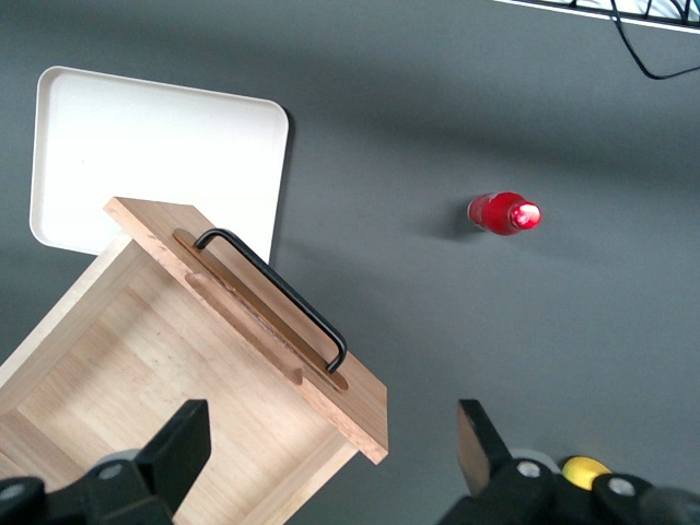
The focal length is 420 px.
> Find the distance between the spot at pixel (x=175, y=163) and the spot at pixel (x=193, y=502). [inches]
Around 18.0 inches
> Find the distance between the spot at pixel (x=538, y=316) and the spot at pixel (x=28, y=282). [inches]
Around 31.6 inches
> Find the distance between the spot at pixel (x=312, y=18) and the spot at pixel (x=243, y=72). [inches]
Around 4.9 inches
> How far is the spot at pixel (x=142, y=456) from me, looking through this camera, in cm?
Around 10.8 centimetres
